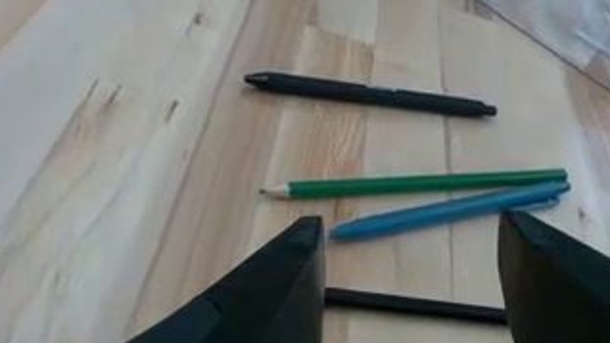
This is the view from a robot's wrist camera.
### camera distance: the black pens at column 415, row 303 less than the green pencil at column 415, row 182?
Yes.

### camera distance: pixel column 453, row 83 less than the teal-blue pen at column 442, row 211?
No.

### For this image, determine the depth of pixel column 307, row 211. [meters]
0.276 m.

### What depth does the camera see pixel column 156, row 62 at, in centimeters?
31.7 cm.

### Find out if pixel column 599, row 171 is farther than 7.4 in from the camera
Yes.

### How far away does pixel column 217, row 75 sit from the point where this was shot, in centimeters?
32.3 cm.

